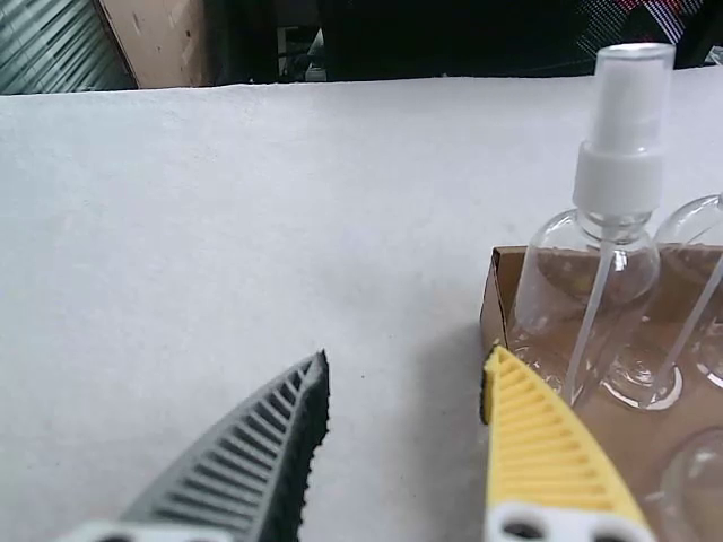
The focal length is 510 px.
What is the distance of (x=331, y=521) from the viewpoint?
0.201m

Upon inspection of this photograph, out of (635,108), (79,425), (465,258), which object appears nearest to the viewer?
(635,108)

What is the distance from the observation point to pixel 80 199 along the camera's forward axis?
33.9 cm

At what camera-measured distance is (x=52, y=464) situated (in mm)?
219

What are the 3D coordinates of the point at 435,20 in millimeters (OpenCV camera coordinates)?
(78, -271, 550)

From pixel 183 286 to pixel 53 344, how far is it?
69mm

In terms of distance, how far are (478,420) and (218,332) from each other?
135mm

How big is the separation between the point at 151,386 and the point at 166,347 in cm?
2.2

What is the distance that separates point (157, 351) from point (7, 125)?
0.916ft

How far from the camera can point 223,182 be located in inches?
13.64

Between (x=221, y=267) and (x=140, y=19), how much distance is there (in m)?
0.923

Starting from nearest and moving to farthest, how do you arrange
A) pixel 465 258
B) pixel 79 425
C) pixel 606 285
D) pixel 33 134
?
1. pixel 606 285
2. pixel 79 425
3. pixel 465 258
4. pixel 33 134

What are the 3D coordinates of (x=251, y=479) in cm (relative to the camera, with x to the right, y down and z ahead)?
(-1.9, 3.5, 8.6)

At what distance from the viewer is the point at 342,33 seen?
58.3cm

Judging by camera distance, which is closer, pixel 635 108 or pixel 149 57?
pixel 635 108

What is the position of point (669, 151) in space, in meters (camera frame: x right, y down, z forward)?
(0.216, -0.085, 0.360)

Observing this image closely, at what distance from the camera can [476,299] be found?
0.899 feet

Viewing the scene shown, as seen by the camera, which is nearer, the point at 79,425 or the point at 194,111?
the point at 79,425

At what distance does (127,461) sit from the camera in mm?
219

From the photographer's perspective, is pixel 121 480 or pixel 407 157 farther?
pixel 407 157

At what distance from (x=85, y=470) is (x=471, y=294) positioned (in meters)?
0.200

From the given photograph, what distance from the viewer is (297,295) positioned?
0.914 ft

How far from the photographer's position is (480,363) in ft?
0.813
